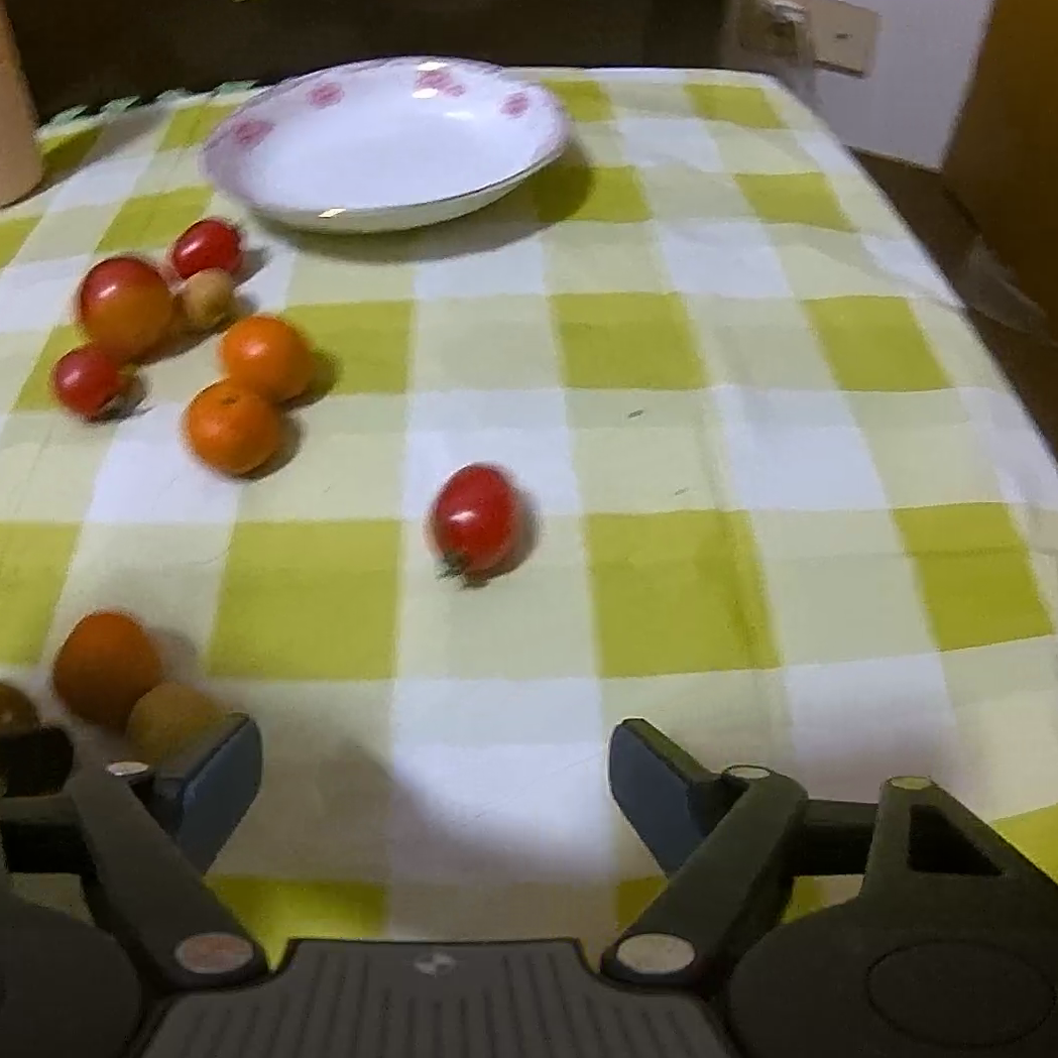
Question: If this image were rotated a full 360 degrees, on which side of the tomato @ 474,522 would the tan round fruit @ 171,718 be, left or right?
Answer: left

Question: Horizontally in the camera view, the space between the tan round fruit @ 171,718 and the tomato @ 474,522 lies on which side of the tan round fruit @ 171,718, left or right?
Answer: right

